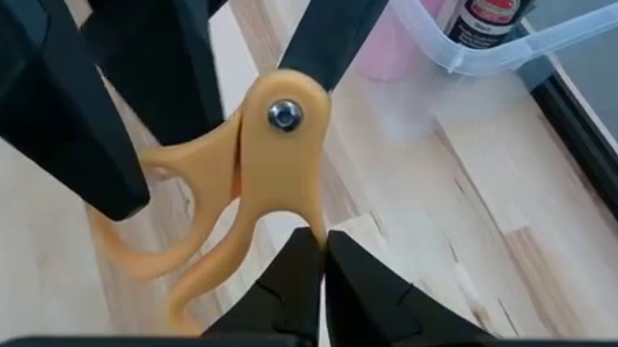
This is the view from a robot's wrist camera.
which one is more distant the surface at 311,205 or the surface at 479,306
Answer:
the surface at 479,306
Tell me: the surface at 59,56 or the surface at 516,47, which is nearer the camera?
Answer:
the surface at 59,56
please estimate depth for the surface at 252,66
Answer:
around 407mm
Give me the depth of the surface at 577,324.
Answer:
around 346mm
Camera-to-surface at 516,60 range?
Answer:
around 248mm
